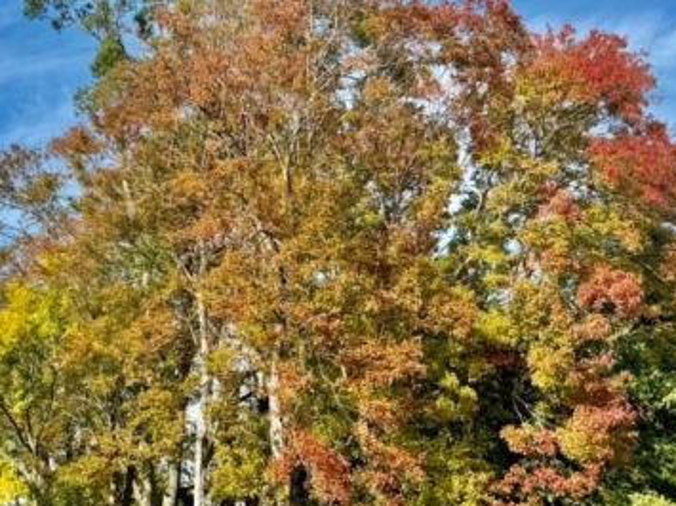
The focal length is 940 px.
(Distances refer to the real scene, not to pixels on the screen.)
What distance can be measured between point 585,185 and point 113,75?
1120cm

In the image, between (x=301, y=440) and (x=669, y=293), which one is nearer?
(x=301, y=440)

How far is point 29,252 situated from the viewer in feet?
73.6

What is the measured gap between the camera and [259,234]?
17.7 m

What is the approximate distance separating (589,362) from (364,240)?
189 inches

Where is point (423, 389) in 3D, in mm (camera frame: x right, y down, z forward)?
(1671, 2688, 19012)

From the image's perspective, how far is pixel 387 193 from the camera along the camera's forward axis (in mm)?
19721

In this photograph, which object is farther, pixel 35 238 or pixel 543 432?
pixel 35 238

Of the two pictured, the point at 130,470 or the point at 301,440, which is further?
the point at 130,470

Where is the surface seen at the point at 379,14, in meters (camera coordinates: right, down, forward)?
(0.84, -4.85, 19.17)

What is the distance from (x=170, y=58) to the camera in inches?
807

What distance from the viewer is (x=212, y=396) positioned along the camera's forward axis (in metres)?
19.9

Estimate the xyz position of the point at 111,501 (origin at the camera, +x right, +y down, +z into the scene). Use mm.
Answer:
(-5852, 6422, 24088)

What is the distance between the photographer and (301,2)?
19.2 m

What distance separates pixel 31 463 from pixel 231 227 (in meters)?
6.70

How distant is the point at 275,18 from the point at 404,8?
2720 mm

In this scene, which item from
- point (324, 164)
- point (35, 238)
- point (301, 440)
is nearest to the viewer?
point (301, 440)

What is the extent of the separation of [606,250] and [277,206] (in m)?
7.79

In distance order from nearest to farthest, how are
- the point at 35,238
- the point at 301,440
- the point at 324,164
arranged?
the point at 301,440 < the point at 324,164 < the point at 35,238

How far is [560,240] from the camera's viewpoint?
714 inches

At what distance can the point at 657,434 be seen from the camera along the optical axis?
68.7ft

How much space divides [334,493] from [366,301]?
3245 millimetres

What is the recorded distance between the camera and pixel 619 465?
744 inches
